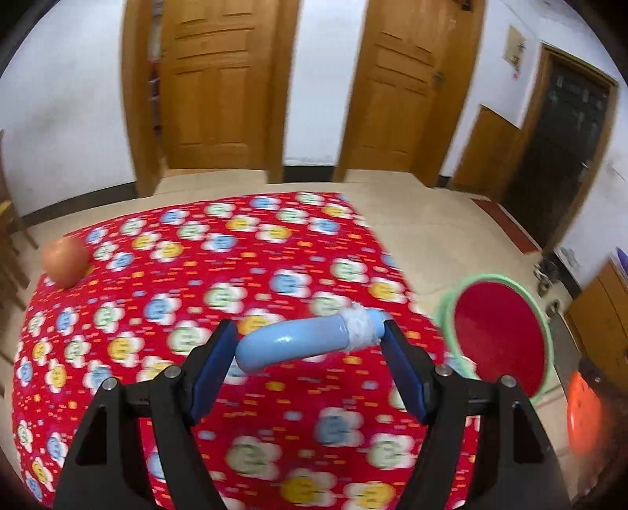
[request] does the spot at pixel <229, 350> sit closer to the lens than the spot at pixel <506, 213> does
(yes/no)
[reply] Yes
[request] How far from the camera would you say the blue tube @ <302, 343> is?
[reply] 0.10 m
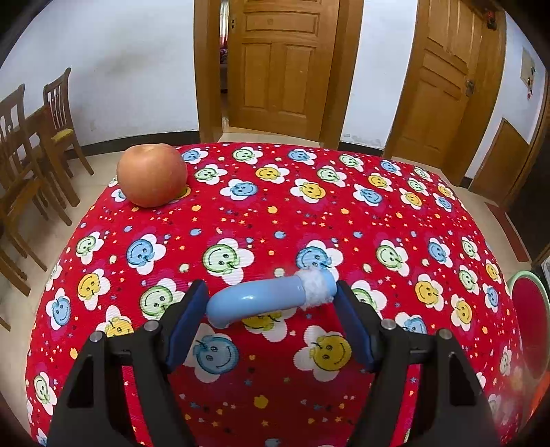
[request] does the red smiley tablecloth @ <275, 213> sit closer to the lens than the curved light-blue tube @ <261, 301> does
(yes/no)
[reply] No
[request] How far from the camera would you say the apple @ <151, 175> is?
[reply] 0.17 m
